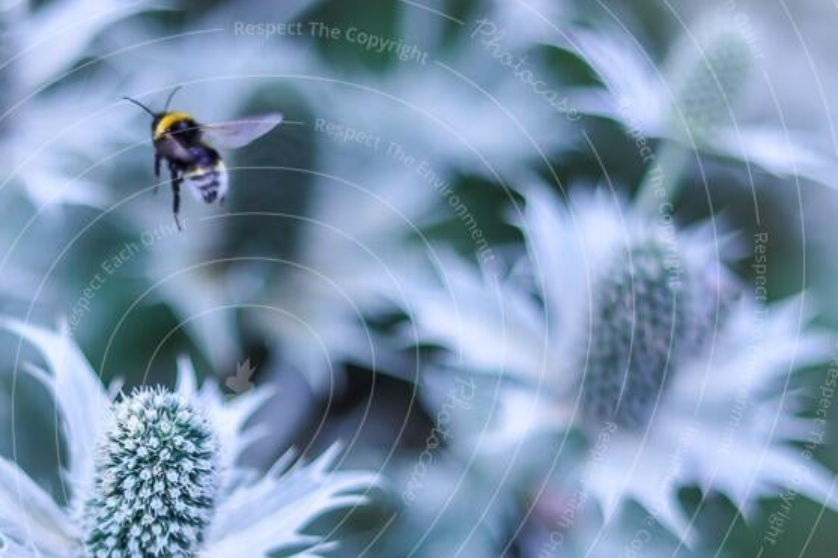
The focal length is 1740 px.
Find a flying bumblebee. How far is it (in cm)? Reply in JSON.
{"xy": [199, 149], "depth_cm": 24.5}
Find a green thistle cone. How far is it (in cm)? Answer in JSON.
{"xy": [149, 498], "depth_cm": 23.3}
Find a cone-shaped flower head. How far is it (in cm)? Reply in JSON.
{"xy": [149, 513], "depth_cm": 23.3}
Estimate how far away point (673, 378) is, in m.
0.254
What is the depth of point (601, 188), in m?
0.258
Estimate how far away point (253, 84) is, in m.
0.251
